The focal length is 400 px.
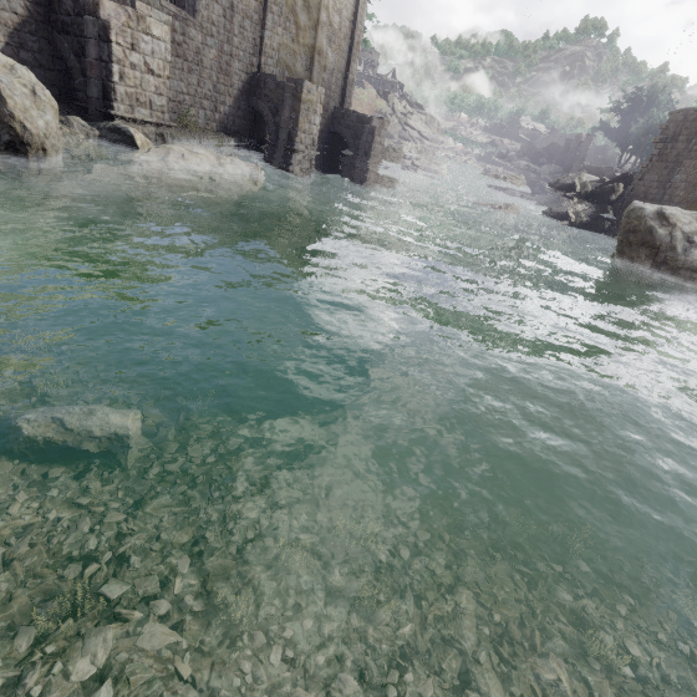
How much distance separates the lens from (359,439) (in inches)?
202

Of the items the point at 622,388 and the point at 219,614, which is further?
the point at 622,388

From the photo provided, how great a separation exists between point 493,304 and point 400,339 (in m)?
4.82

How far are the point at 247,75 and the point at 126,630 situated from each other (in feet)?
78.2

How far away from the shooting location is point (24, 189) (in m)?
7.92

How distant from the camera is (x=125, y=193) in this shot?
8945 millimetres

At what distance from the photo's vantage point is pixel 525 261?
1231cm

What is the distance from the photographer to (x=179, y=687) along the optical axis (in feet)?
8.36

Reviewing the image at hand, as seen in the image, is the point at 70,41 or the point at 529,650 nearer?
the point at 529,650

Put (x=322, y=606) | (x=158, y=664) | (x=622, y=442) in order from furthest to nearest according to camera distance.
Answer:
(x=622, y=442) > (x=322, y=606) > (x=158, y=664)

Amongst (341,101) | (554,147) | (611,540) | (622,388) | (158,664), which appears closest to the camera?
(158,664)

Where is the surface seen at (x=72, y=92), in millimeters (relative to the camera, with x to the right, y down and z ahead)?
(-9344, -8666, 13470)

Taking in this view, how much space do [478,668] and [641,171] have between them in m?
37.3

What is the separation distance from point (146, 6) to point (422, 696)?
55.7 feet

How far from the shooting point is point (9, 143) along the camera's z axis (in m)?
7.89

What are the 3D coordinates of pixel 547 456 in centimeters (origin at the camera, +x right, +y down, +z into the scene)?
(287, 156, 578)

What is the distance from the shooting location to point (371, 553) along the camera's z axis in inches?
147

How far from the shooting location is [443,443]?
18.0 ft

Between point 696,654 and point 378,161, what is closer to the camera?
point 696,654

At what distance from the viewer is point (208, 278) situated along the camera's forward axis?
7.84 m

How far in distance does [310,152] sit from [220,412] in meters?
20.3

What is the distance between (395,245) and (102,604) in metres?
13.2

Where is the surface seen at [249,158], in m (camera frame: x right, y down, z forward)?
(-4.48, -8.58, 18.03)
